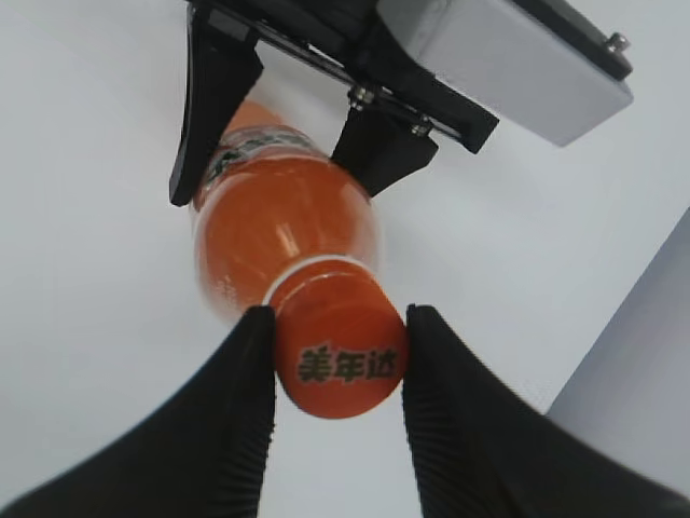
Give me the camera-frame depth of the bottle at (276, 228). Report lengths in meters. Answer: I'd estimate 0.146 m.
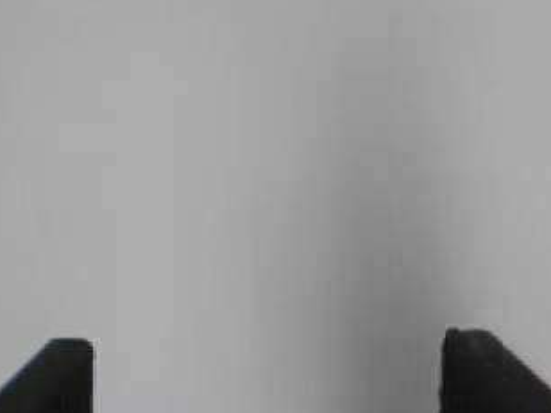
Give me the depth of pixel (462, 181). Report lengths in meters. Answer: I'd estimate 0.428 m.
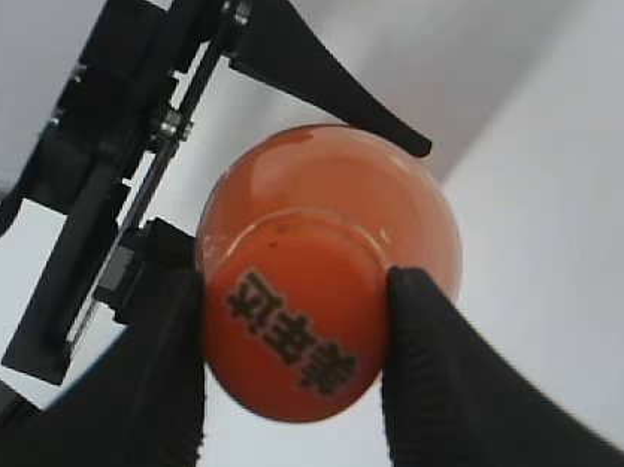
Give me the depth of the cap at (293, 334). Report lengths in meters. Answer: I'd estimate 0.113 m.
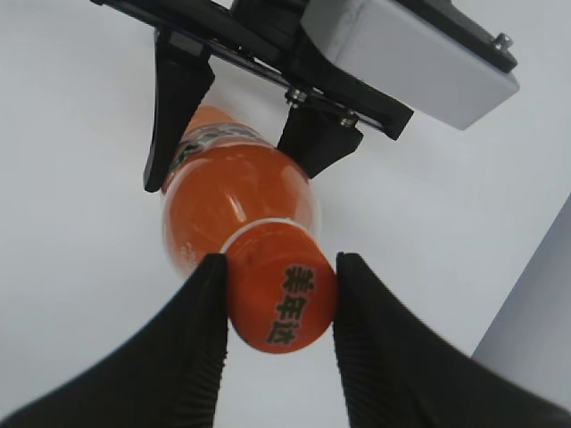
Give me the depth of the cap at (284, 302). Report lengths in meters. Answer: I'd estimate 0.108 m.
